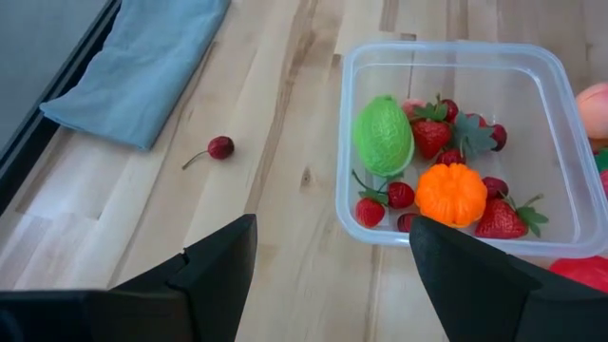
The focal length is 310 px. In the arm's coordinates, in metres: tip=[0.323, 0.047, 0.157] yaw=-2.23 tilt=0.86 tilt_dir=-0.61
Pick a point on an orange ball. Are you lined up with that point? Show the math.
Orange ball: at (592, 99)
Spot straight below the gripper: (332, 293)
Gap right in the picture ≈ 0.229 m
Gap up in the picture ≈ 0.147 m
Picture right, in the arm's axes = (cos(yaw), sin(yaw)) = (cos(-2.23), sin(-2.23)) = (-0.612, -0.790)
Picture up, in the arm's axes = (-sin(yaw), cos(yaw)) = (0.790, -0.612)
Move = gap right × picture right + gap up × picture up = 0.229 × (-0.612, -0.790) + 0.147 × (0.790, -0.612) = (-0.024, -0.271) m
New position = tip + move = (0.323, 0.047) + (-0.024, -0.271) = (0.299, -0.224) m
Distance to move = √((-0.024)² + (-0.271)²) = 0.272 m
Lined up (within 0.02 m)? 0.272 ≥ 0.02, so no
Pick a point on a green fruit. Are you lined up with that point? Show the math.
Green fruit: at (383, 137)
Spot straight below the gripper: (332, 293)
Gap right in the picture ≈ 0.044 m
Gap up in the picture ≈ 0.108 m
Picture right, in the arm's axes = (cos(yaw), sin(yaw)) = (cos(-2.23), sin(-2.23)) = (-0.612, -0.790)
Picture up, in the arm's axes = (-sin(yaw), cos(yaw)) = (0.790, -0.612)
Move = gap right × picture right + gap up × picture up = 0.044 × (-0.612, -0.790) + 0.108 × (0.790, -0.612) = (0.058, -0.101) m
New position = tip + move = (0.323, 0.047) + (0.058, -0.101) = (0.381, -0.054) m
Distance to move = √(0.058² + (-0.101)²) = 0.116 m
Lined up (within 0.02 m)? 0.116 ≥ 0.02, so no
